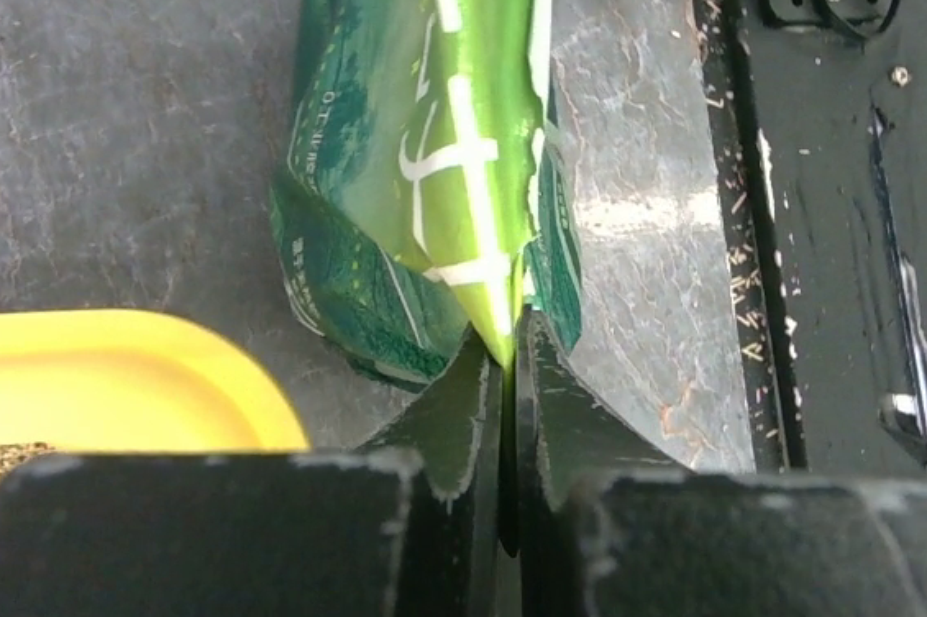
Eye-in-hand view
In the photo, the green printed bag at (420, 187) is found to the left of the gripper.
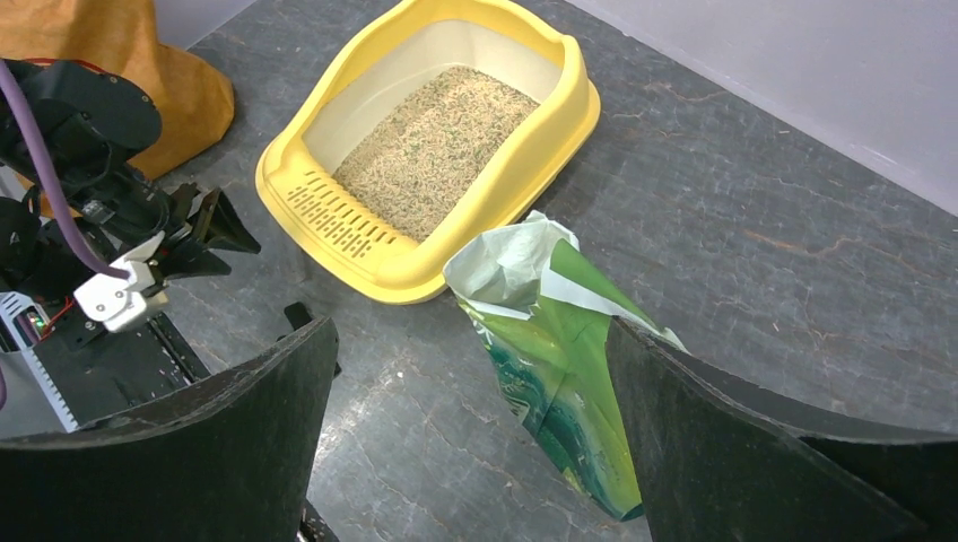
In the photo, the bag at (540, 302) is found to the right of the gripper.
